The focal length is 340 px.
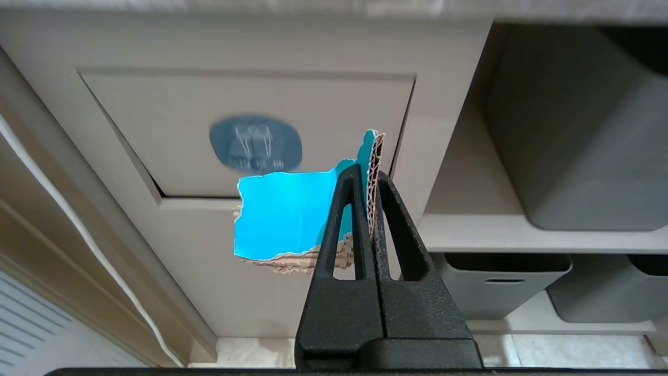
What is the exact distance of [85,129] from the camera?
0.345m

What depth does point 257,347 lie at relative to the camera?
2.801ft

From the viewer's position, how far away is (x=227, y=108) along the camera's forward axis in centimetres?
32.9

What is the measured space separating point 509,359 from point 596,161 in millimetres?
623

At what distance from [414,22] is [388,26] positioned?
0.064ft

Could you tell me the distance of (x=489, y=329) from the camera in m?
0.865

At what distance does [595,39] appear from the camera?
1.389ft

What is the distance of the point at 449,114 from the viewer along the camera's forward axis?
0.327 meters

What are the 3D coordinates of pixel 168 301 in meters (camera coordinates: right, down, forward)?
(-0.292, 0.193, 0.599)

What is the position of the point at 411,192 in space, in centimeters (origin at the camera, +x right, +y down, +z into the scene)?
(9.7, 0.0, 42.2)

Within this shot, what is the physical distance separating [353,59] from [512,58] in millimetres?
500

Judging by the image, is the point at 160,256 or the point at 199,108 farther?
the point at 160,256

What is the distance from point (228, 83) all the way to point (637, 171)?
516 millimetres

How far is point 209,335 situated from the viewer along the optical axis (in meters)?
0.806

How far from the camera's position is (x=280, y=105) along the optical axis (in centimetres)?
32.5

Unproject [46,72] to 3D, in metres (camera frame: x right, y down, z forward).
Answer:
(-0.250, -0.105, 0.295)

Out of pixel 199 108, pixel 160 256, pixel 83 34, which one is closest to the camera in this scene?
pixel 83 34

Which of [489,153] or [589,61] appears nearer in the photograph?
[589,61]

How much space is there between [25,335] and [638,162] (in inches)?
30.70

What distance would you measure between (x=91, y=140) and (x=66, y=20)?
0.439 ft

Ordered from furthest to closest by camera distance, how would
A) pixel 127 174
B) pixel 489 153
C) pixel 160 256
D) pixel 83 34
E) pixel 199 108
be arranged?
pixel 489 153 > pixel 160 256 > pixel 127 174 > pixel 199 108 > pixel 83 34

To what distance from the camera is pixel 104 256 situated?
40.3cm

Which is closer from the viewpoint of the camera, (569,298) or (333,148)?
(333,148)
